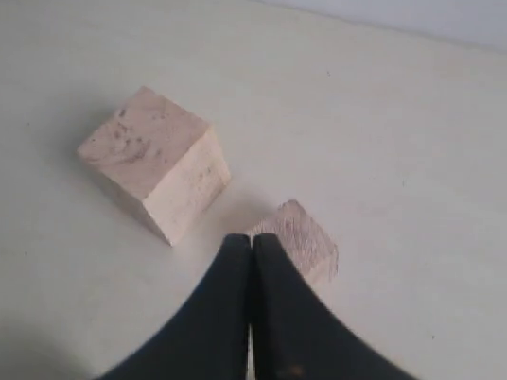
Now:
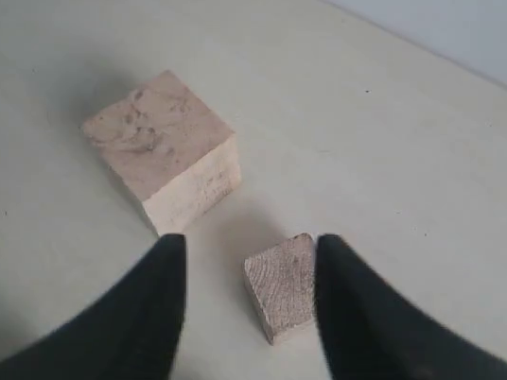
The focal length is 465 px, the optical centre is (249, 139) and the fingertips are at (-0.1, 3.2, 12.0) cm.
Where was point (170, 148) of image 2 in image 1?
[158, 151]
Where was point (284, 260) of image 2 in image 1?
[277, 226]
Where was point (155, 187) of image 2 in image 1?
[150, 186]
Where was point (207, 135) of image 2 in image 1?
[187, 132]
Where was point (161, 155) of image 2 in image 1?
[150, 158]
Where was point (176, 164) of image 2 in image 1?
[165, 163]
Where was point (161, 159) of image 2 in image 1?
[151, 162]
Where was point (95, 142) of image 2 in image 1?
[90, 161]
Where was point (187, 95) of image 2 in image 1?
[165, 103]
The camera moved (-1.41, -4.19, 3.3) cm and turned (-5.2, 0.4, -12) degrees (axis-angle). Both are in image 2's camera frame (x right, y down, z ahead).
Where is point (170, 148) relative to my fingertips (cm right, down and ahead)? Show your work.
In image 1: (158, 151)
Lens distortion: small
Without the rotation = (158, 151) rotated by (5.2, -0.4, 12) degrees = (158, 89)
Disparity in y = 89 - 148 = -59 px
Pixels from centre = 89 - 139 = -50 px
Depth = (focal length · move down - pixels from centre · move ahead) / disparity = (465 · (-4.19) - (-50) · 3.3) / (-59) = (-1948.35 - (-165)) / (-59) = -1783.35 / (-59) = 30.2 cm
Right of the camera = (x - centre x) · depth / focal length = (170 - 249) · 30.2 / 465 = -5.1 cm
Down from the camera = (y - centre y) · depth / focal length = (148 - 139) · 30.2 / 465 = 0.6 cm
From the fingertips = (right, down, depth) - fingertips = (-5.1, 0.6, 30.2) - (-0.1, 3.2, 12.0) = (-5.0, -2.6, 18.2) cm
Between the fingers? no
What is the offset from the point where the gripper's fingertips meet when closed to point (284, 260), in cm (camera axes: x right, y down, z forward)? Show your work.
In image 1: (277, 226)
Lens distortion: small
Without the rotation = (277, 226) rotated by (5.2, -0.4, 12) degrees = (259, 187)
Disparity in y = 187 - 260 = -73 px
Pixels from centre = 187 - 139 = 48 px
Depth = (focal length · move down - pixels from centre · move ahead) / disparity = (465 · (-4.19) - 48 · 3.3) / (-73) = (-1948.35 - 158.4) / (-73) = -2106.75 / (-73) = 28.9 cm
Right of the camera = (x - centre x) · depth / focal length = (284 - 249) · 28.9 / 465 = 2.2 cm
Down from the camera = (y - centre y) · depth / focal length = (260 - 139) · 28.9 / 465 = 7.5 cm
From the fingertips = (right, down, depth) - fingertips = (2.2, 7.5, 28.9) - (-0.1, 3.2, 12.0) = (2.3, 4.3, 16.9) cm
Between the fingers? no
